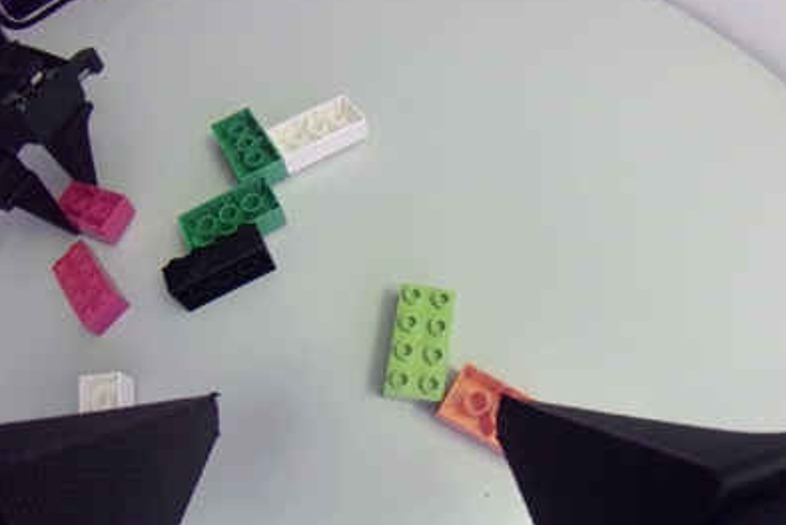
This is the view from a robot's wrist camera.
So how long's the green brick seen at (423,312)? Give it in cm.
6.1
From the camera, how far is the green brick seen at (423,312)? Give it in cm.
24.6
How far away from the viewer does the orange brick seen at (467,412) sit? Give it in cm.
22.7
